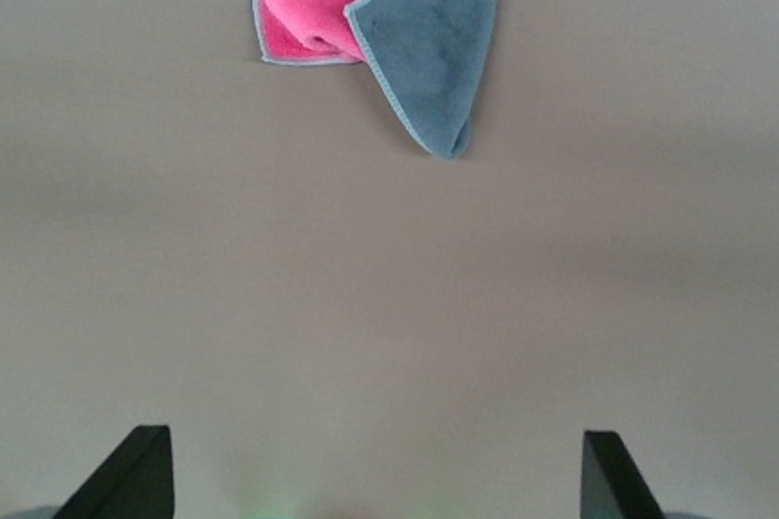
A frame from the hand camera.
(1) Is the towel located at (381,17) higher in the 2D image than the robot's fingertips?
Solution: Yes.
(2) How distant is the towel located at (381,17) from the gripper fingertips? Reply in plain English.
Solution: The towel is located 39.0 centimetres from the end effector's fingertips.
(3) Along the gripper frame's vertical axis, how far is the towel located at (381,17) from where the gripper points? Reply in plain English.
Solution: The up/down offset of the towel located at (381,17) from the tool axis, in gripper coordinates, is 14.5 centimetres up.
